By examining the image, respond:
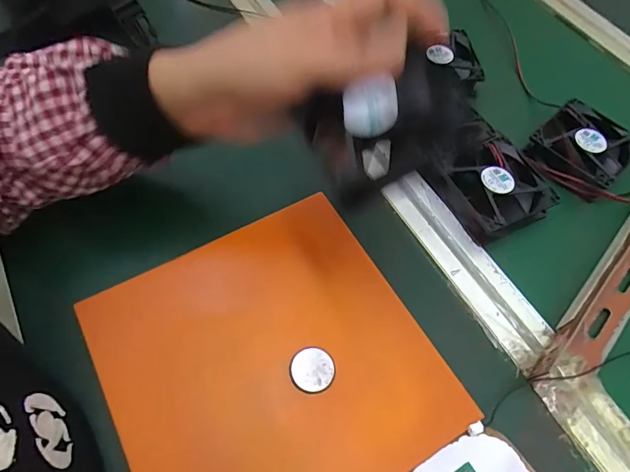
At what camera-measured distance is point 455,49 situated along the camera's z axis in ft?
1.522

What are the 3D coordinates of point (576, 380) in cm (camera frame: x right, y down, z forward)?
(18.2, 10.1, 30.0)

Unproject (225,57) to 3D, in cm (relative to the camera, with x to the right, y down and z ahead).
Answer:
(-4.7, -9.3, 22.6)

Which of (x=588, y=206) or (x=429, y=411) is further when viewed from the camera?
(x=588, y=206)

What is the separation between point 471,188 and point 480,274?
7.5 cm

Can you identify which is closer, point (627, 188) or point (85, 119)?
point (85, 119)

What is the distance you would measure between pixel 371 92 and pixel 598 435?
0.273 m

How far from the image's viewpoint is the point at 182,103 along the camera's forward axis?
25.5 centimetres

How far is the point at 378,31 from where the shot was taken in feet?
0.752

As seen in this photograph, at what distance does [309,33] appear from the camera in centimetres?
23.0

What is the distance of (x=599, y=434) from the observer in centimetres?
29.2

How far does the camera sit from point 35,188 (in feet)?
1.043

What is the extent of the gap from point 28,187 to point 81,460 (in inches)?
7.59

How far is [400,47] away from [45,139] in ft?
0.709

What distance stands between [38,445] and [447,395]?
0.777ft

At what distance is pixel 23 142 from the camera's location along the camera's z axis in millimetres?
270

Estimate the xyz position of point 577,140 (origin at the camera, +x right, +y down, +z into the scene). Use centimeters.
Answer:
(23.9, -8.7, 39.3)

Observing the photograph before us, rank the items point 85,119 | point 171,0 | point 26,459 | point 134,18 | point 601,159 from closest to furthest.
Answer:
1. point 26,459
2. point 85,119
3. point 601,159
4. point 134,18
5. point 171,0

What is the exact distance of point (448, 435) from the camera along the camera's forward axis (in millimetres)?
270

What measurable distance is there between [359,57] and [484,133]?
8.27 inches

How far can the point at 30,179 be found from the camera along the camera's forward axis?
12.23 inches

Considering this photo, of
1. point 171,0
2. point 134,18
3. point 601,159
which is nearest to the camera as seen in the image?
point 601,159
